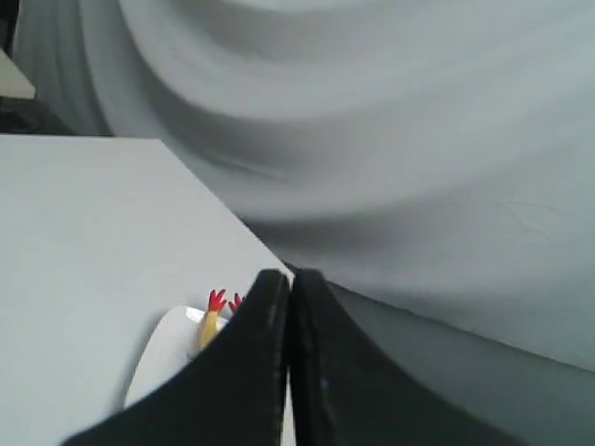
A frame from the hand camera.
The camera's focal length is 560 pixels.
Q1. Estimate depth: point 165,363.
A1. 66.2cm

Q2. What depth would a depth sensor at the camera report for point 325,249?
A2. 113.1cm

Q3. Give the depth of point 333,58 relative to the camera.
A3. 101.9cm

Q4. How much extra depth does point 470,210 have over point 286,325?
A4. 81.7cm

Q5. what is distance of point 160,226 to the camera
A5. 90.1cm

